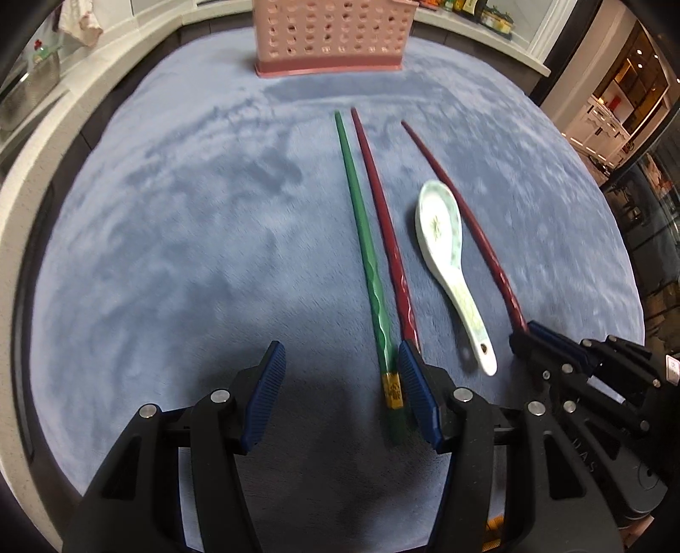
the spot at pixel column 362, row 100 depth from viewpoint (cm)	21.0
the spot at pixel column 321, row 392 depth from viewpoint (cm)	11.9
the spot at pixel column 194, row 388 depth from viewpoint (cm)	11.1
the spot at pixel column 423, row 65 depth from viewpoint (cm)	27.1
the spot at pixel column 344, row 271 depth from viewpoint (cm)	14.4
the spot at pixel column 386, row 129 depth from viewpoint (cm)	19.4
